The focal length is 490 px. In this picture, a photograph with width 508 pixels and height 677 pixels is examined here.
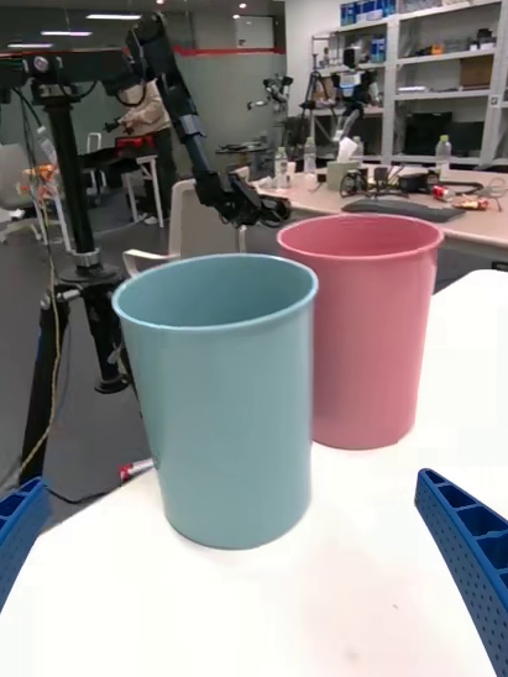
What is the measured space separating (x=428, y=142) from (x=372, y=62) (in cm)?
135.9

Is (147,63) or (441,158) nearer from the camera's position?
(147,63)

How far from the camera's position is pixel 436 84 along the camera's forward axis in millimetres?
6616

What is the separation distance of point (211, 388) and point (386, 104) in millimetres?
7645

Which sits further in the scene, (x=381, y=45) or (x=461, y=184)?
(x=381, y=45)

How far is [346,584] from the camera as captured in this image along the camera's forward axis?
39.0 cm

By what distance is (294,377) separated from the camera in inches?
14.51

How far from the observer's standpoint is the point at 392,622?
36.0cm

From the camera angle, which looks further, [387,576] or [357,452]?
[357,452]

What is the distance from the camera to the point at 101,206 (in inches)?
245.36

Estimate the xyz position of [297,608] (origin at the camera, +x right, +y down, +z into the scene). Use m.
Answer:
(0.034, 0.211, 0.374)

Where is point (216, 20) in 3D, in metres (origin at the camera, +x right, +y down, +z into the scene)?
(-0.551, -4.704, 7.218)

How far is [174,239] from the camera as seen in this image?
1979 millimetres

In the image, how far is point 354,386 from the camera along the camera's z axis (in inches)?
19.64

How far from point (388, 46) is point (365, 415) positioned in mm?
7552

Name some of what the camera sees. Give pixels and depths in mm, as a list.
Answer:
- desk [464, 213]: 1805 mm

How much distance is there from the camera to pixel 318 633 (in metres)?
0.35

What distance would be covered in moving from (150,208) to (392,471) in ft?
18.49
